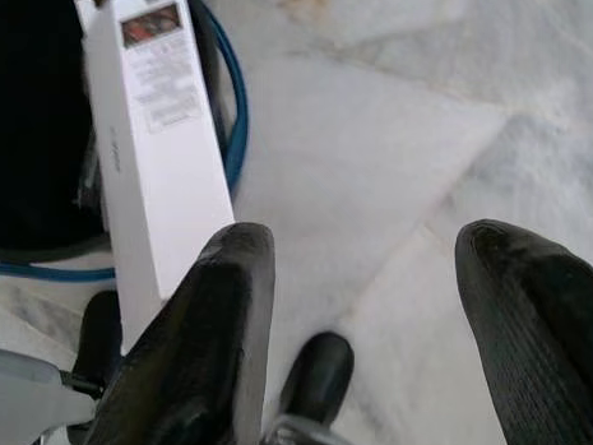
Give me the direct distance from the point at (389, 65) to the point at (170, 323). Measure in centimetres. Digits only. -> 62.7
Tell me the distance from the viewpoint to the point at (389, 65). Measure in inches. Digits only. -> 25.1
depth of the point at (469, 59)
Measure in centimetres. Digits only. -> 63.2
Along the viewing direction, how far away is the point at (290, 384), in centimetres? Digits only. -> 65.4
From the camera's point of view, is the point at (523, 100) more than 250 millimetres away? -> yes
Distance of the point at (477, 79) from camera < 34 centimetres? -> no
